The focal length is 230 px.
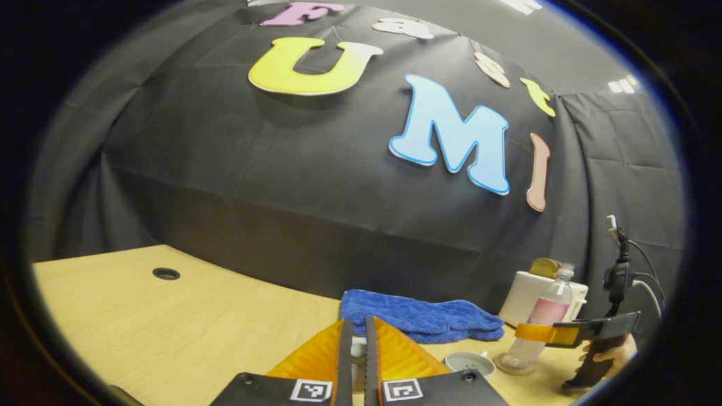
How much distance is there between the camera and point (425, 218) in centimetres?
50.4

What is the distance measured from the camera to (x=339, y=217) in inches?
18.79

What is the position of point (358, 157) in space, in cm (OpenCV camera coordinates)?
(-0.6, -11.8, 49.6)

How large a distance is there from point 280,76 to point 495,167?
657 mm

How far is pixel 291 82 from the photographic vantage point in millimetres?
470

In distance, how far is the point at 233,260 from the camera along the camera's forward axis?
1.470 ft

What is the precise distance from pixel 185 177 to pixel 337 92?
17.99 inches

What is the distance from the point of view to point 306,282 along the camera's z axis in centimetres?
46.1

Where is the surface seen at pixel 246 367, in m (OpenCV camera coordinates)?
(-0.126, 0.200, 0.149)

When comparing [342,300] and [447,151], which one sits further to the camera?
[447,151]

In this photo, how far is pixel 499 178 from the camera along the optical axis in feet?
1.79

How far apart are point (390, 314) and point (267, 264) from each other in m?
0.30

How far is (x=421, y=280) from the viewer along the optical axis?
0.49 meters

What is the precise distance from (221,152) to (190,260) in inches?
12.35

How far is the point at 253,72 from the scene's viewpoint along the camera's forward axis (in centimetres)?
46.4

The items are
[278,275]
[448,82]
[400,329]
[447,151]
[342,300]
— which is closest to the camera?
[400,329]

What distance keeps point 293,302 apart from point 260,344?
0.18 meters

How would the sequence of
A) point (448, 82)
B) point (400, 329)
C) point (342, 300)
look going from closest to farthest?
1. point (400, 329)
2. point (342, 300)
3. point (448, 82)

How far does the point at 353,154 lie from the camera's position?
0.49 meters

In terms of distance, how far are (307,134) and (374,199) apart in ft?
0.76

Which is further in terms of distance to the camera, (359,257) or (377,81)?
(377,81)

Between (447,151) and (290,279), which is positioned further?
(447,151)

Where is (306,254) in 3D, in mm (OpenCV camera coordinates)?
(-121, 128, 464)
